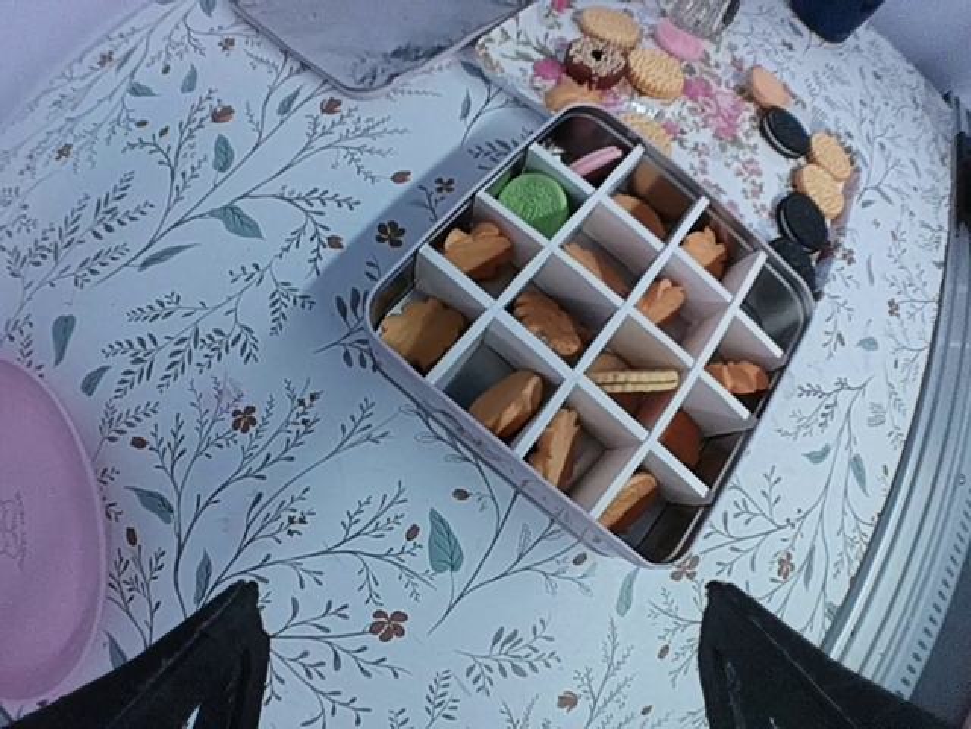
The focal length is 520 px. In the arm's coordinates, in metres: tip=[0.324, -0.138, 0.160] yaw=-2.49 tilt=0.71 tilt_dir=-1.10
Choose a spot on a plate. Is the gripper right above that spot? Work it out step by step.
Plate: at (52, 532)
Where the gripper would land: (434, 541)
Gap right in the image ~ -0.216 m
Gap up in the image ~ -0.015 m
Image right, in the arm's axes = (cos(yaw), sin(yaw)) = (cos(-2.49), sin(-2.49)) = (-0.795, -0.606)
Image up, in the arm's axes = (-sin(yaw), cos(yaw)) = (0.606, -0.795)
Move = gap right * image right + gap up * image up = -0.216 * (-0.795, -0.606) + (-0.015) * (0.606, -0.795) = (0.163, 0.143) m
New position = tip + move = (0.324, -0.138) + (0.163, 0.143) = (0.487, 0.005) m
Length of the move = sqrt(0.163**2 + 0.143**2) = 0.217 m
Lined up (within 0.02 m)? 0.217 >= 0.02, so no
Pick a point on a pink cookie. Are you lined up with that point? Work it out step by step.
Pink cookie: at (672, 38)
Where the gripper would land: (434, 541)
Gap right in the image ~ 0.185 m
Gap up in the image ~ 0.371 m
Image right, in the arm's axes = (cos(yaw), sin(yaw)) = (cos(-2.49), sin(-2.49)) = (-0.795, -0.606)
Image up, in the arm's axes = (-sin(yaw), cos(yaw)) = (0.606, -0.795)
Move = gap right * image right + gap up * image up = 0.185 * (-0.795, -0.606) + 0.371 * (0.606, -0.795) = (0.078, -0.407) m
New position = tip + move = (0.324, -0.138) + (0.078, -0.407) = (0.402, -0.545) m
Length of the move = sqrt(0.078**2 + (-0.407)**2) = 0.414 m
Lined up (within 0.02 m)? 0.414 >= 0.02, so no
